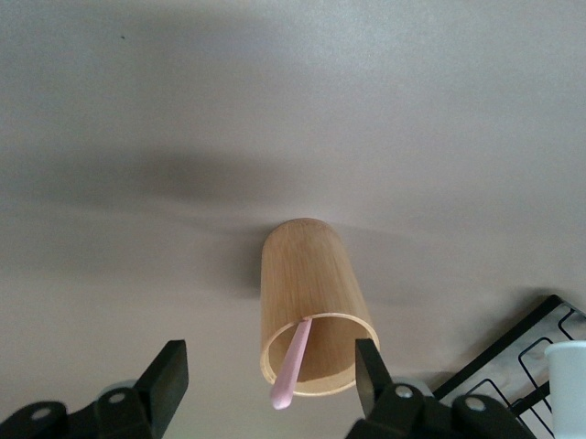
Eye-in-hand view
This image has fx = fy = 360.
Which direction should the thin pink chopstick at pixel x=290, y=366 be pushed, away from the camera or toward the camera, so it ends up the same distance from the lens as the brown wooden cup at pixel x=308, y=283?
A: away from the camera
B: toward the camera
A
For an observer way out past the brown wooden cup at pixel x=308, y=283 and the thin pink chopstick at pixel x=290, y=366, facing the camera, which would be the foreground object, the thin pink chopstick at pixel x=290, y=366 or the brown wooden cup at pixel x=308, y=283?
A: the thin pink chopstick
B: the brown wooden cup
B
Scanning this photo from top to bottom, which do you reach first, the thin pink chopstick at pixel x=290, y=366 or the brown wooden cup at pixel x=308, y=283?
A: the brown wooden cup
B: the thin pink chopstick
A
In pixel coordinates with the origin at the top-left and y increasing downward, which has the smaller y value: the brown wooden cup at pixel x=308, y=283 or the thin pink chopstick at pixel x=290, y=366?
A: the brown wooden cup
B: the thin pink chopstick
A
